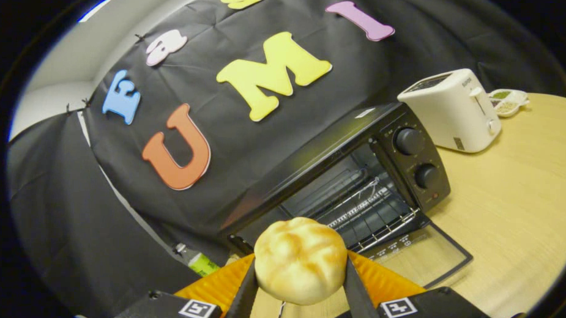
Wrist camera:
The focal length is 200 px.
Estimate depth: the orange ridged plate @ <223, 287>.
3.3 inches.
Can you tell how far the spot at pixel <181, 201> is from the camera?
27.6 inches.
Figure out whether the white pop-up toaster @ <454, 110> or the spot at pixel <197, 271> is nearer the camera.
The white pop-up toaster @ <454, 110>.
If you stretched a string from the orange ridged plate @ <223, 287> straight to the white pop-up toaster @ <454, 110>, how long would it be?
15.6 inches.
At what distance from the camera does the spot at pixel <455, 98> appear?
8.6 inches.
